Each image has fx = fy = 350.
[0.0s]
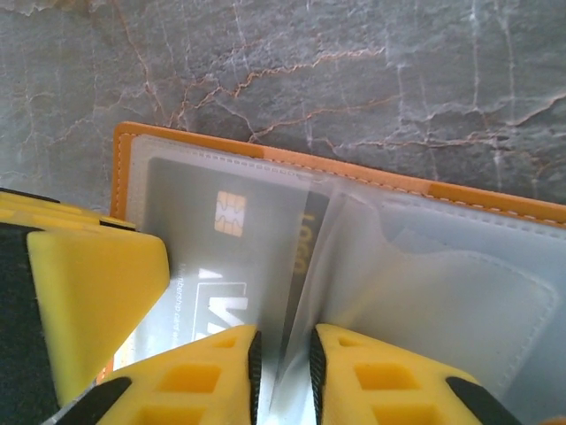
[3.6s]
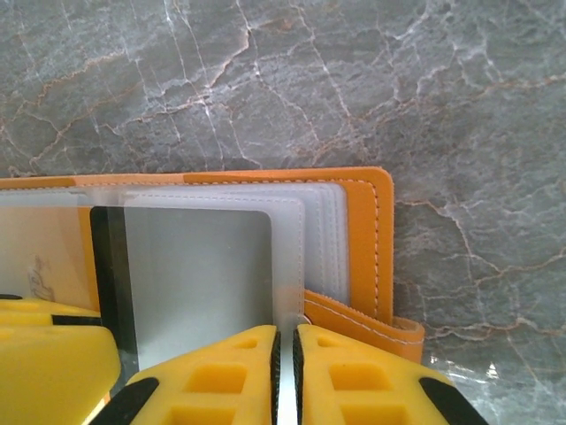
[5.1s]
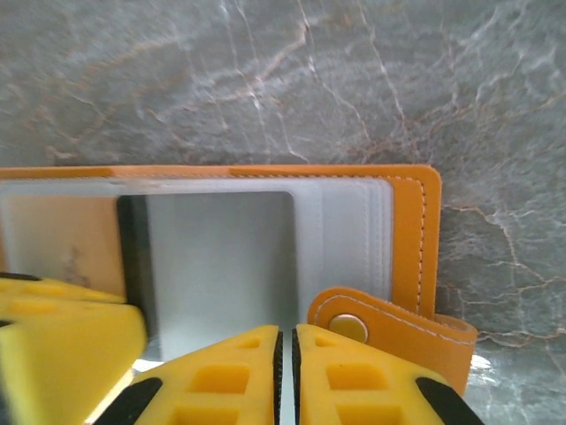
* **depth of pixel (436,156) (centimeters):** 9
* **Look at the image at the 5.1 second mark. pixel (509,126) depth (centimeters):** 8
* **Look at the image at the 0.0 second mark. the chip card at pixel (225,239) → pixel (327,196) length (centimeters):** 3
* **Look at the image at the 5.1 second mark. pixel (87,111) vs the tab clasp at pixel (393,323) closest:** tab clasp at pixel (393,323)
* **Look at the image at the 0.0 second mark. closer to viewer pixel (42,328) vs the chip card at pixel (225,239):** pixel (42,328)
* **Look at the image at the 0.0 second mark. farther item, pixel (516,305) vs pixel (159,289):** pixel (159,289)
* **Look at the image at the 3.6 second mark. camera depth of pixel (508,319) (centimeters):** 9
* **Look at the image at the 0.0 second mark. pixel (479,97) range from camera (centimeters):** 7
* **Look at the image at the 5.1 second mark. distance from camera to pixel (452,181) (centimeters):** 9
